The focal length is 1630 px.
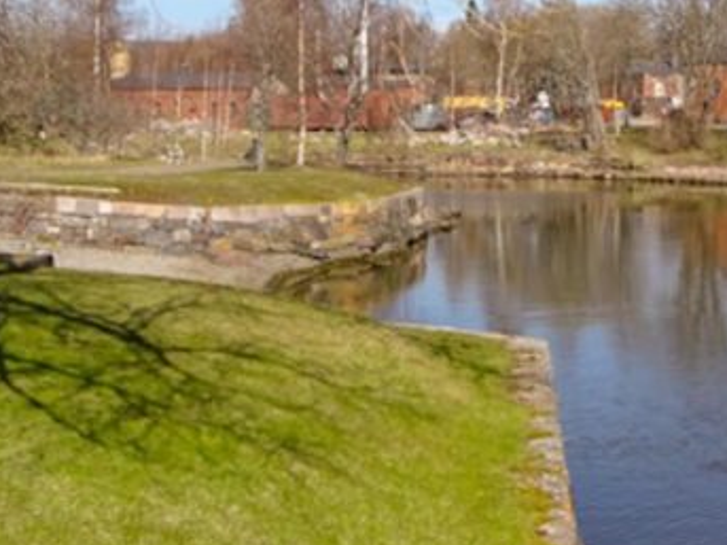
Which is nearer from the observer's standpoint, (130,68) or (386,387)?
(386,387)

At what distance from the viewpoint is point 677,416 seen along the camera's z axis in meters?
17.1

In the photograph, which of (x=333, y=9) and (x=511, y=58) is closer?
(x=511, y=58)

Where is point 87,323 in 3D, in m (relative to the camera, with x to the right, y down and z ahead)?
(-2.00, 0.37, 12.63)

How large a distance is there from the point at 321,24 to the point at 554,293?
10.7 meters

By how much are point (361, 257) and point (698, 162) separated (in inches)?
1462

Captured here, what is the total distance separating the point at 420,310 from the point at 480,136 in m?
47.4

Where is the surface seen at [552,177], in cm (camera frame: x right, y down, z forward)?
(741, -376, 6418)

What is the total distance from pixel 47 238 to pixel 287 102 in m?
45.1

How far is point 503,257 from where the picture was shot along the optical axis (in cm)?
3451

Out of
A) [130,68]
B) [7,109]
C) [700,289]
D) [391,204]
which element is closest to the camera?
[7,109]

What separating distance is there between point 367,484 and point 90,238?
17.8 metres

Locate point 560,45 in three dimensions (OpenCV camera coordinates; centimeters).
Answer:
(813, -942, 6723)

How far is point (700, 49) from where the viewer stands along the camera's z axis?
7346cm

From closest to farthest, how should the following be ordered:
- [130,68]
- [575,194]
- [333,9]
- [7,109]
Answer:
[333,9]
[7,109]
[575,194]
[130,68]

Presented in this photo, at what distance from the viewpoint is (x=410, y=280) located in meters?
30.2

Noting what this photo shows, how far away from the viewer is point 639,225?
1698 inches

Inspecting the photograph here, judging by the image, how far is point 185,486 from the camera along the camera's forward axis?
8.74 meters

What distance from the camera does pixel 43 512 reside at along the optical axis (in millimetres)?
7837

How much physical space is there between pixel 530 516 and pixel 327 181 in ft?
87.1

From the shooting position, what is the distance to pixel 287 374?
1231 centimetres

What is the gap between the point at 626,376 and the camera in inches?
769

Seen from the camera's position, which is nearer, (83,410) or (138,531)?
(138,531)
